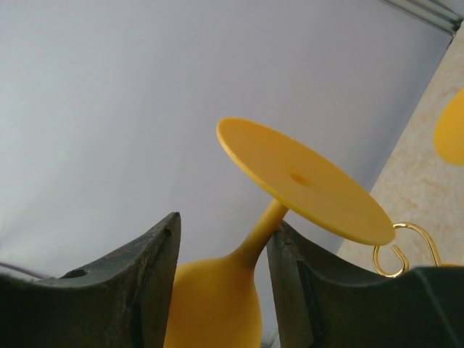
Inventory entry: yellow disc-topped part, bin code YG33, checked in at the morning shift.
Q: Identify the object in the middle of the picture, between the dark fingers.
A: It is a yellow-orange object with a flat round disc joined by a narrow neck to a wider, rounded part.
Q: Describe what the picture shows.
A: Two black gripper fingers are around the narrow neck of a yellow-orange object with a round disc at one end, with a pale grey surface behind it and a curled wire-like piece and another yellow shape to the right.
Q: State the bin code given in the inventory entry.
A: YG33
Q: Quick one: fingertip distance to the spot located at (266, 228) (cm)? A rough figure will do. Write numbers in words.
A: three centimetres
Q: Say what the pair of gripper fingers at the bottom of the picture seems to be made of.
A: Black plastic or rubber
